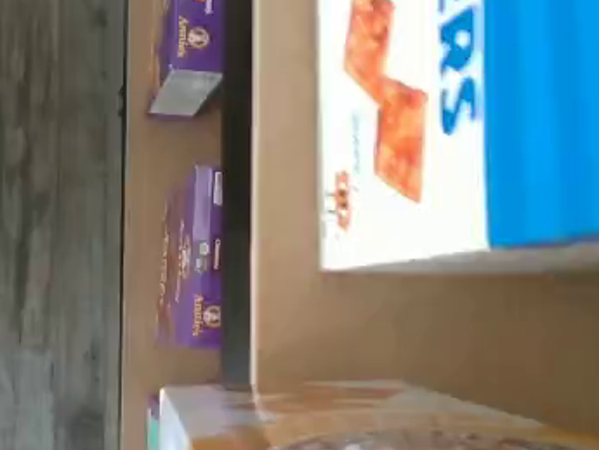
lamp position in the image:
no lamp in this image
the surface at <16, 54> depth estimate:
40.4 inches
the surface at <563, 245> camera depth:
7.9 inches
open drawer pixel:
no open drawer in this image
